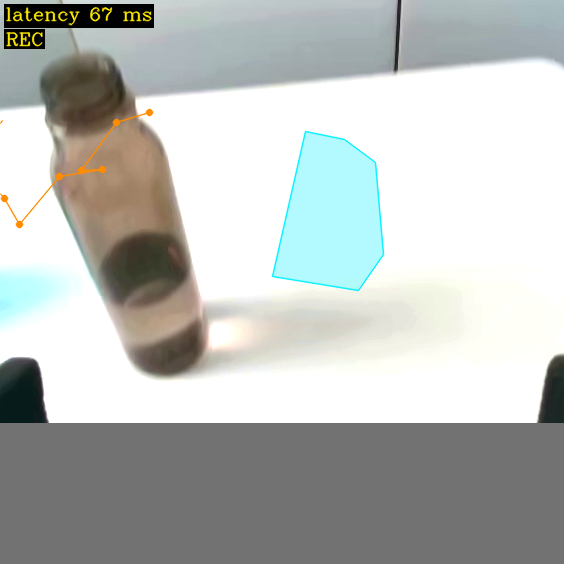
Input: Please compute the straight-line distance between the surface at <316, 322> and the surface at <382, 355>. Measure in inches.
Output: 2 inches
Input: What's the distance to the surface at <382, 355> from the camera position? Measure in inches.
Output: 17 inches
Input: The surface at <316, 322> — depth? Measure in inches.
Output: 17 inches
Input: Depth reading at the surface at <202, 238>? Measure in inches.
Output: 20 inches
